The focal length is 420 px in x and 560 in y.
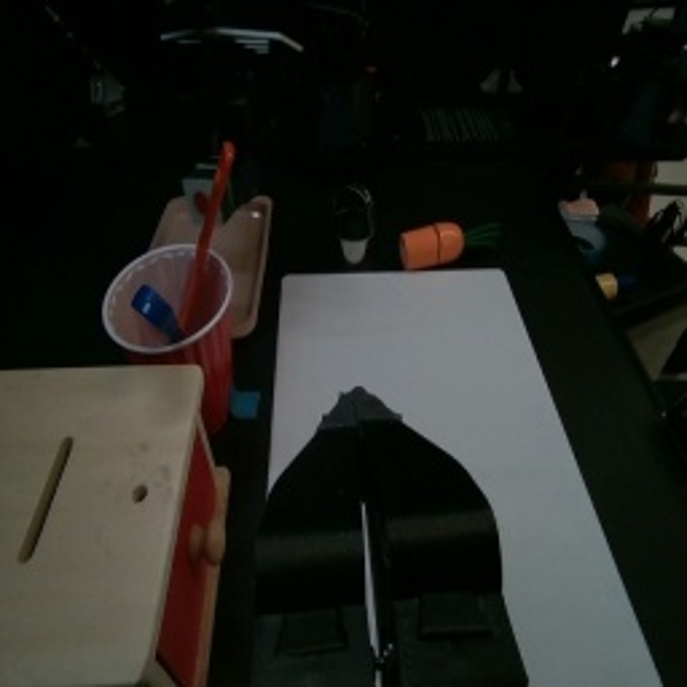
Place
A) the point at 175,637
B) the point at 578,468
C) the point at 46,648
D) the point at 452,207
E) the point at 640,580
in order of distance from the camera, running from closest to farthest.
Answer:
the point at 46,648 < the point at 175,637 < the point at 640,580 < the point at 578,468 < the point at 452,207

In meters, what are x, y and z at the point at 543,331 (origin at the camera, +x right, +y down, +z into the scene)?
(0.214, -0.011, 0.446)

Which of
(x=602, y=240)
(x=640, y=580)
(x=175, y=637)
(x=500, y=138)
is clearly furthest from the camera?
(x=602, y=240)

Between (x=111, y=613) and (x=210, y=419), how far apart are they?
0.546ft

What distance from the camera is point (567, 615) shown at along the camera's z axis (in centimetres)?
28.2

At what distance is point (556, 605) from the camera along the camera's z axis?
28.6 centimetres

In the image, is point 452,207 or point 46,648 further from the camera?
point 452,207

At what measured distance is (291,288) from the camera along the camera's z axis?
485mm

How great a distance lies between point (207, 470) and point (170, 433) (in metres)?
0.060

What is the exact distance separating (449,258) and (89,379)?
0.385 meters

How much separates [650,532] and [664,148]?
0.576m

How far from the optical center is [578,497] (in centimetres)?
33.2

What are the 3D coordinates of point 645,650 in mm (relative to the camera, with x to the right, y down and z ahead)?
(197, 151, 270)

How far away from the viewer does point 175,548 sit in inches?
8.83

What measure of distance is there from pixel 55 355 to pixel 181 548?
0.297 metres

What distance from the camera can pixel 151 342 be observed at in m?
0.324

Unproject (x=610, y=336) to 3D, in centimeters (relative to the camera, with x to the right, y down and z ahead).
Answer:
(28.3, -0.7, 43.9)

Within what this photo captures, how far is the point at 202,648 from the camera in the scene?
0.261 metres

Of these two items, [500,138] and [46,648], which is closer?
[46,648]

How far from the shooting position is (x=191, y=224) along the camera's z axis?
547mm

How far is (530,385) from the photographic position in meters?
0.400

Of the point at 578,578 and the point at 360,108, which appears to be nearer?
the point at 578,578

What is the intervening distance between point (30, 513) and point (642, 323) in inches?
31.21
